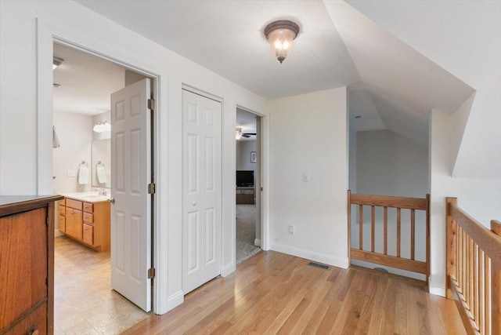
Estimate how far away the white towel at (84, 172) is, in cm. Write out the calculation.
Endpoints: (84, 163), (83, 184)
Real span ≈ 40.7 cm
Span in the image = √((84 − 83)² + (184 − 163)²) = 21 px
Focal length ≈ 230 px
Depth = focal length × real span ÷ span in the image = 230 × 40.7 ÷ 21 = 445.8 cm
